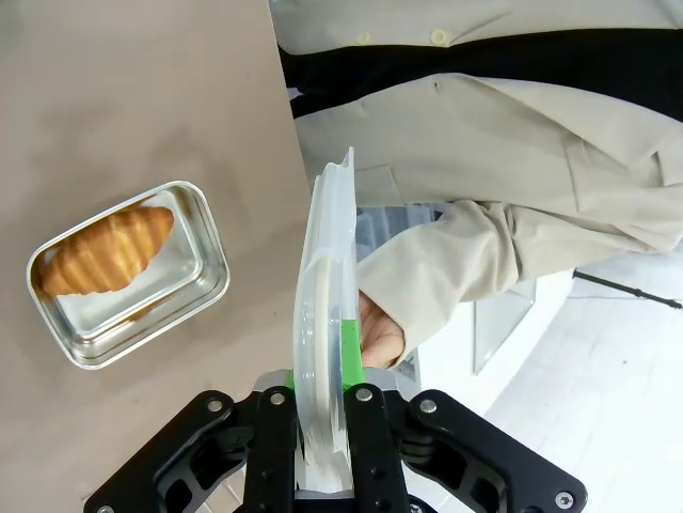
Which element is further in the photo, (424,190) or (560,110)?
(424,190)

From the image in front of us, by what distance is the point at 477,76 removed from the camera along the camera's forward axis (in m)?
0.321

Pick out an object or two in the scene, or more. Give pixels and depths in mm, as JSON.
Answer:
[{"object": "beige sleeve", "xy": [470, 258], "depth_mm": 387}]

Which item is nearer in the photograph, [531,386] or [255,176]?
[255,176]

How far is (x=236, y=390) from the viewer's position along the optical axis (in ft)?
1.574

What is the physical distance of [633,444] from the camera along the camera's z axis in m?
1.214

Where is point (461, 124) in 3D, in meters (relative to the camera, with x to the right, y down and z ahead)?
(0.121, -0.140, 0.366)

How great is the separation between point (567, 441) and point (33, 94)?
194.4cm

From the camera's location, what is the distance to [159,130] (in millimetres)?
346

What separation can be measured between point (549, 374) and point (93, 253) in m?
1.995

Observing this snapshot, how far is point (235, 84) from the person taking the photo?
38.9 centimetres

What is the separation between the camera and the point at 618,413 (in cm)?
137.8

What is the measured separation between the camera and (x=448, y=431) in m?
0.090

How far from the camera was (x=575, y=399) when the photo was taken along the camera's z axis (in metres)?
1.542

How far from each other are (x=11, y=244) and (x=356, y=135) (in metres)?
0.393

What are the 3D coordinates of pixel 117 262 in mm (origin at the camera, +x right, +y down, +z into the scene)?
(-201, 0, 307)

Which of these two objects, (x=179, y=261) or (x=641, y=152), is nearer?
(x=641, y=152)

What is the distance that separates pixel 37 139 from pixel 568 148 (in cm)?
50.3
